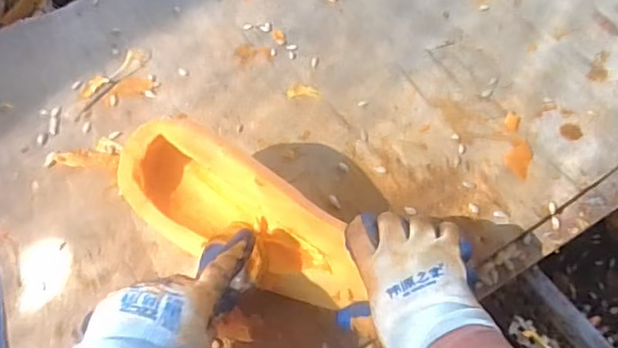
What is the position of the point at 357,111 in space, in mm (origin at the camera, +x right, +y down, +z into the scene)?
(57, -73, 621)

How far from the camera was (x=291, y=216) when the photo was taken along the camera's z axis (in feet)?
1.539

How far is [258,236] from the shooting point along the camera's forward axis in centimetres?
51.0

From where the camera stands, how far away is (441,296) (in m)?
0.408

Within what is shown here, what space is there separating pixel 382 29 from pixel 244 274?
0.366 meters

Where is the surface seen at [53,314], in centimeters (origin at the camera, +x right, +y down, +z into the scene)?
(-24.2, 13.3, 54.5)

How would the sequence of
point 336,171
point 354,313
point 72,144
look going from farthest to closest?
point 72,144
point 336,171
point 354,313

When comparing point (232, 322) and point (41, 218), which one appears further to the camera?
point (41, 218)

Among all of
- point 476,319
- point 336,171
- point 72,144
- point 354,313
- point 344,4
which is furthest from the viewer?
point 344,4

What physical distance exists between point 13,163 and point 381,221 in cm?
43.8

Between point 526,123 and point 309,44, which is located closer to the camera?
point 526,123

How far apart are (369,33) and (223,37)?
19.2 centimetres

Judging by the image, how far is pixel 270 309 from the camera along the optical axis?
51.6cm

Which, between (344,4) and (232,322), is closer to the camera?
(232,322)

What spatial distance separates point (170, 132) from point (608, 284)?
2.272 ft

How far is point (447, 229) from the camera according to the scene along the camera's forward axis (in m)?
0.449

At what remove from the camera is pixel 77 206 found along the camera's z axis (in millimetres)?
600

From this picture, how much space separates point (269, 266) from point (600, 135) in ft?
1.278

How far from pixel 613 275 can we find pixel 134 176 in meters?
0.712

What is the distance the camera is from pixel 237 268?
45.3 centimetres

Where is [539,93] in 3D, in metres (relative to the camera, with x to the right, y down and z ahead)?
(0.270, -0.093, 0.609)

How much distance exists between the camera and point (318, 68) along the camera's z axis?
0.659 m

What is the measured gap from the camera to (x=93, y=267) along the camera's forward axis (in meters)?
0.562
